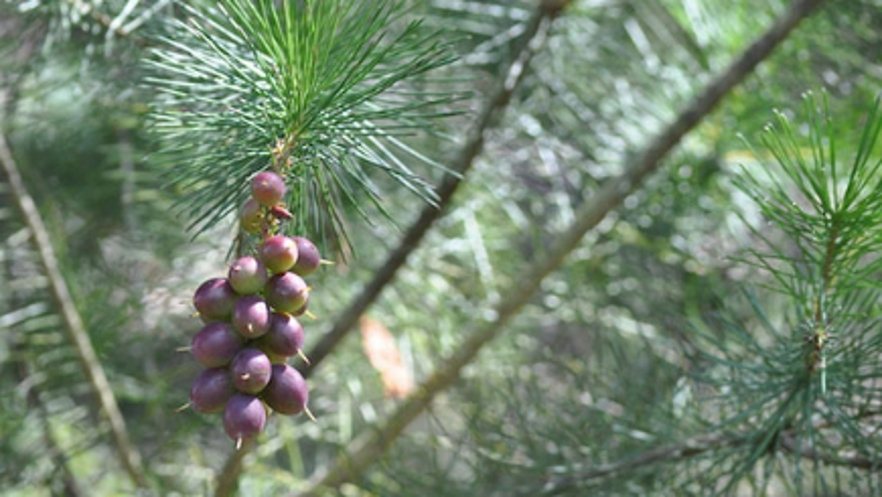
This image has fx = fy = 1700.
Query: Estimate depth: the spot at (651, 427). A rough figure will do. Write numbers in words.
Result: Fifty-six centimetres.
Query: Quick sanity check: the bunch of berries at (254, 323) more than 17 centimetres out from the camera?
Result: Yes.
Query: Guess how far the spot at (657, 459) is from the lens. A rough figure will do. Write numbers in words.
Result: Fifty-five centimetres.
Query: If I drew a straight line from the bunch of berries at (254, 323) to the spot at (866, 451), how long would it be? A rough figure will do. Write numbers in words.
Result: Twenty-one centimetres.
